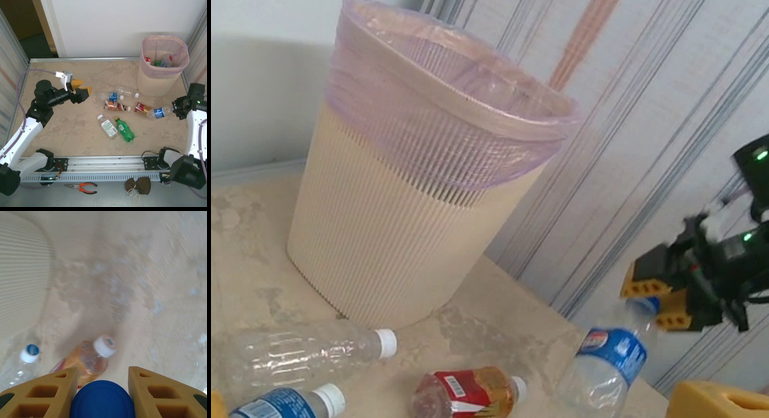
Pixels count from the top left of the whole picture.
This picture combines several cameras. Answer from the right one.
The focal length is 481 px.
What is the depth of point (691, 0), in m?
0.642
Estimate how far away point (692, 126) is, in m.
0.674
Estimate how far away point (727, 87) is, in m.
0.642
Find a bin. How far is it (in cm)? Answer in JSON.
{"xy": [419, 185], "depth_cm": 45.8}
